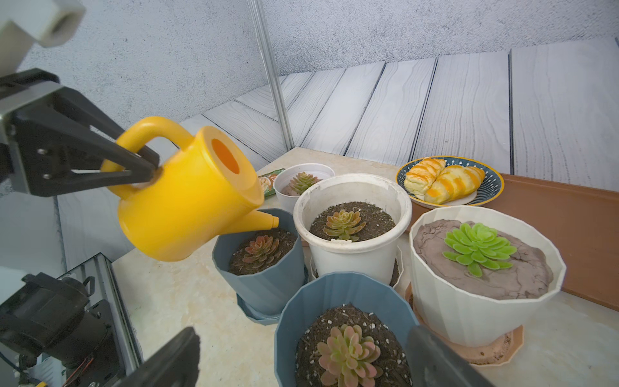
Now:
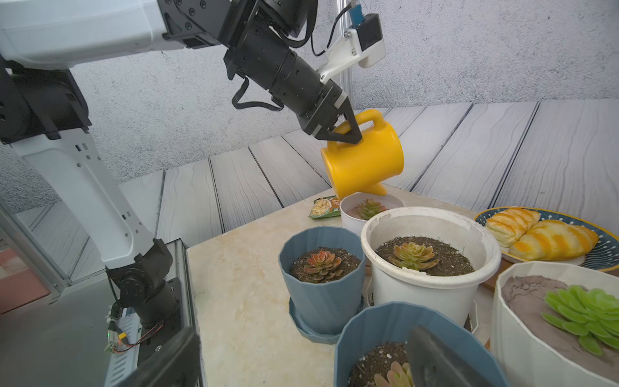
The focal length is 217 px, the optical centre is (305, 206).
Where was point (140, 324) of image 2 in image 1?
[63, 366]
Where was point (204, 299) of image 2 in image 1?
[142, 315]
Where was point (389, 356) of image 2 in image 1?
[330, 322]
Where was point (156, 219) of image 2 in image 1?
[60, 238]
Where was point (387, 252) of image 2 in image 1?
[322, 224]
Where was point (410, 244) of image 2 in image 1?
[341, 212]
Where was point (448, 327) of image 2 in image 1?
[373, 285]
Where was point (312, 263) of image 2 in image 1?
[250, 251]
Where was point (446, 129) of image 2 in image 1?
[367, 90]
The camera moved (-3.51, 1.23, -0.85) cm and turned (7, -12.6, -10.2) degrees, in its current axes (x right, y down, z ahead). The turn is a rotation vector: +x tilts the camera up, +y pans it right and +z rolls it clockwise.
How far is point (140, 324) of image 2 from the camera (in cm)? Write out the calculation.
In image 1: (63, 366)
Lens distortion: small, but non-square pixels can throw off triangulation
Depth by eye ≈ 42.2 cm
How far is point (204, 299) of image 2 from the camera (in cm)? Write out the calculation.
In image 1: (142, 315)
Lens distortion: small, but non-square pixels can throw off triangulation
Depth by eye ≈ 45.1 cm
